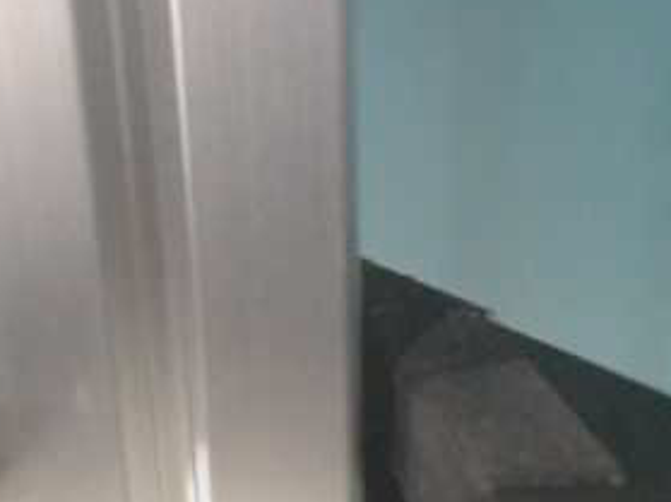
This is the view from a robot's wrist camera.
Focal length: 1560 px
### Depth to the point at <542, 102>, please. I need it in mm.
351 mm

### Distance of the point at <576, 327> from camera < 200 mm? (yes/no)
No

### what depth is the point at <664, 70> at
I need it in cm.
34 cm

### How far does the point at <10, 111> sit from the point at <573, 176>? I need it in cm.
27 cm

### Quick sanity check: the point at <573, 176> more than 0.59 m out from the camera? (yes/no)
No

